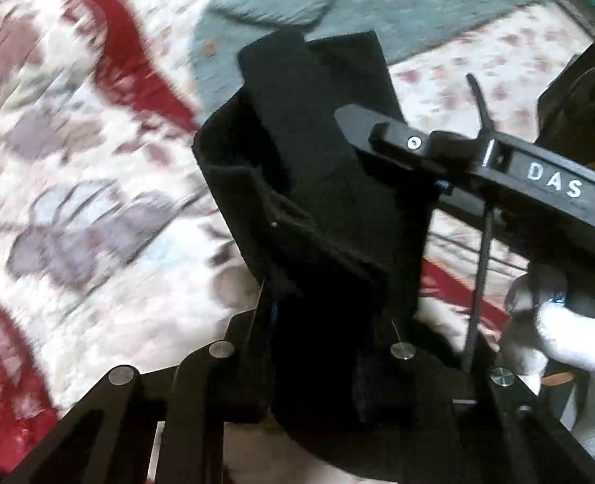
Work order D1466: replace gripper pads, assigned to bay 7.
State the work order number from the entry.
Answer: Work order D1466
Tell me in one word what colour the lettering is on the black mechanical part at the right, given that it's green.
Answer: White
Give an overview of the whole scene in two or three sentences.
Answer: Dark gripper jaws reach in from the bottom of the view around a folded black cloth item. Beneath it is a pale floral fabric with red bands, and a blue-grey piece of cloth lies near the top. On the right, another black mechanical part with white lettering extends toward the cloth.
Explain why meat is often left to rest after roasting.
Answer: Resting helps the meat hold on to more of its juices when it is sliced.
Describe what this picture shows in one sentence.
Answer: A black piece of fabric is held by a dark gripper above floral-patterned bedding, with a black mechanical arm and a white-gloved or white mechanical hand at the right.
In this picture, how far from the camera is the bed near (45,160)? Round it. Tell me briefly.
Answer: 24 cm from the camera.
